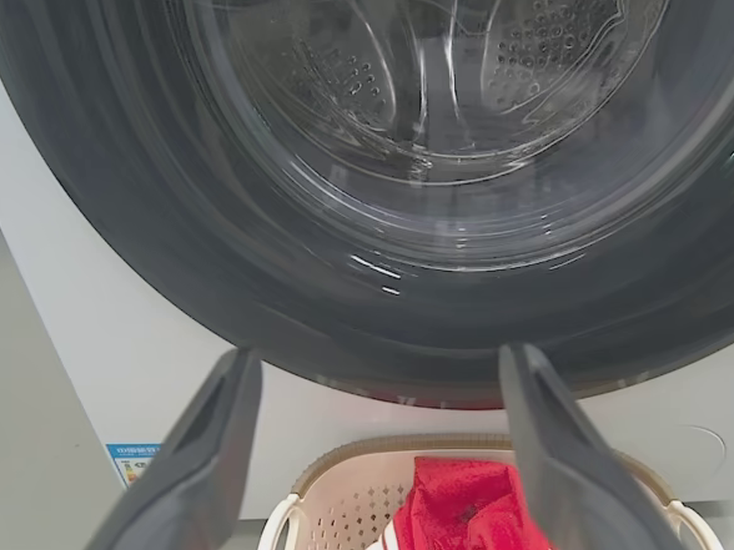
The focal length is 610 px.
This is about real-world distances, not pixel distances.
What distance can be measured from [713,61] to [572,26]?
7.3 centimetres

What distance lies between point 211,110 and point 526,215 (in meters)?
0.187

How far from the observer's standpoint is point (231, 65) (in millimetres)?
318

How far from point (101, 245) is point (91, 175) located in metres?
0.075

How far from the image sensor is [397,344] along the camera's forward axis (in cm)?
35.4

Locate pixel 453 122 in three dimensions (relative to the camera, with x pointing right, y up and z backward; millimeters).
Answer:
(53, 90, -358)

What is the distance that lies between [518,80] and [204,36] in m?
0.173

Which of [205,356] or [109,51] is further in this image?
[205,356]

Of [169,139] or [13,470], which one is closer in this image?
[169,139]

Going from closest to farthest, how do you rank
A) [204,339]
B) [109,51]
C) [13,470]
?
[109,51] → [204,339] → [13,470]

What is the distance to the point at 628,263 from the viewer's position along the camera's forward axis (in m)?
0.329

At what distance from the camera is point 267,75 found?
0.332 m

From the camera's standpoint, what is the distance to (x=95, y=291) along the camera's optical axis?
1.251 ft

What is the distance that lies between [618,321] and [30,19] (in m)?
0.322

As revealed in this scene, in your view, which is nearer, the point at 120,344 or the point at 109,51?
the point at 109,51

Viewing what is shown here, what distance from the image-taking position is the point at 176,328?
39.8cm

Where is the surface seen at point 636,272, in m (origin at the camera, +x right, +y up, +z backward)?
(0.148, 0.001, -0.329)

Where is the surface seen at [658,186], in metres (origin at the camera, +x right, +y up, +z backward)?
(0.158, 0.047, -0.323)

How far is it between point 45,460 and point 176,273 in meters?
0.398

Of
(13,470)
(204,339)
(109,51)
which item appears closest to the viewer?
(109,51)

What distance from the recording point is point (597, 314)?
0.337 m

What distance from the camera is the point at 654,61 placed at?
31.7 cm

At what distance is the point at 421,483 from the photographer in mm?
418
